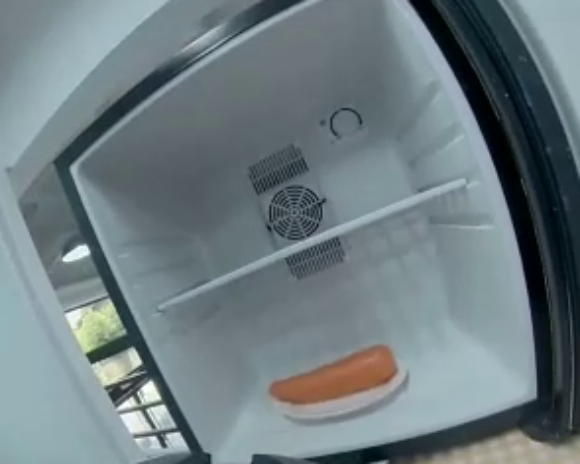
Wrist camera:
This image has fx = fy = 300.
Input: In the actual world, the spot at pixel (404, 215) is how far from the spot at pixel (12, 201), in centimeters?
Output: 186.0 cm
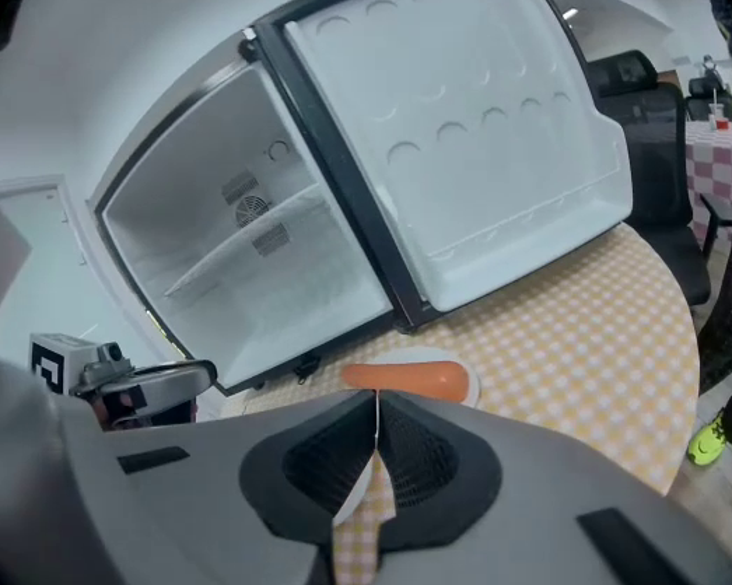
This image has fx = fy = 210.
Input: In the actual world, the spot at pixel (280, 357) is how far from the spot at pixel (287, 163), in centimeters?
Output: 41.0 cm
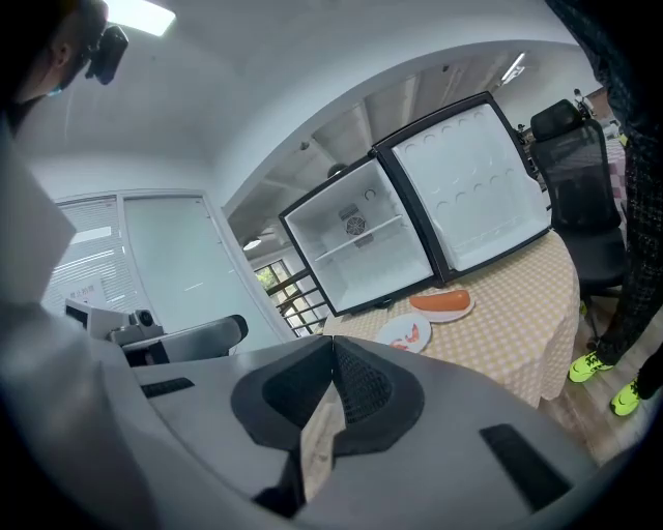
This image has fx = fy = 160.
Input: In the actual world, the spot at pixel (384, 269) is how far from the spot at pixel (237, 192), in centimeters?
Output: 182.9 cm
